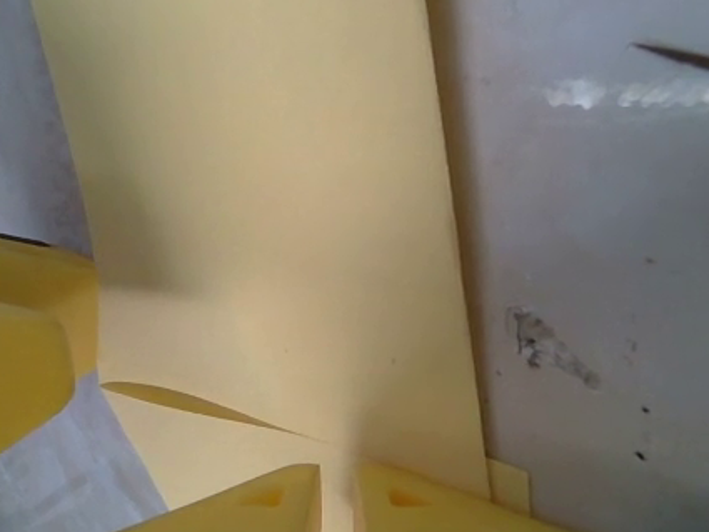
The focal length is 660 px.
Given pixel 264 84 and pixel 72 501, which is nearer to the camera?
pixel 264 84

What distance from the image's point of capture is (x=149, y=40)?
0.374 ft

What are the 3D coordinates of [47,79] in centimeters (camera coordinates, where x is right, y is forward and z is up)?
(-7.9, 16.4, 4.8)

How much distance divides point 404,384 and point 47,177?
135mm

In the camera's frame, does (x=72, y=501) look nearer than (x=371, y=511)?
No

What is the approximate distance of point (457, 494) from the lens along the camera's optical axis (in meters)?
0.080

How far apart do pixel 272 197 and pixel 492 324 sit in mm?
39

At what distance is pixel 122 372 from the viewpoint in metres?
0.150

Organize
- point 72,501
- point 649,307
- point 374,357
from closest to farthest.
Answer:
point 649,307 → point 374,357 → point 72,501

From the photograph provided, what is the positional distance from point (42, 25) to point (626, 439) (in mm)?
150

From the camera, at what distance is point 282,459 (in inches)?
4.30

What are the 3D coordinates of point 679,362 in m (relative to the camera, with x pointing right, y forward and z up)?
(0.030, 0.061, -0.009)

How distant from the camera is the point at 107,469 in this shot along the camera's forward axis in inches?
7.21

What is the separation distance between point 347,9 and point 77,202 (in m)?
0.111

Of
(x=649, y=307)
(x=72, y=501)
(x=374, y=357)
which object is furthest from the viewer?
(x=72, y=501)

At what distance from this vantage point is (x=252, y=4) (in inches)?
3.60

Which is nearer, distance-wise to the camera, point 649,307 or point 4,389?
point 649,307

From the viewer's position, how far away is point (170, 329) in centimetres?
12.9

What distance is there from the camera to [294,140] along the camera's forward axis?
91 millimetres

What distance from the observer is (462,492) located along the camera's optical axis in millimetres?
82

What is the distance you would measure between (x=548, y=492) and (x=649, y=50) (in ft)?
0.157

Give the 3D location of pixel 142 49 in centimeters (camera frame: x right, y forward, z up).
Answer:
(-3.8, 11.6, 3.9)
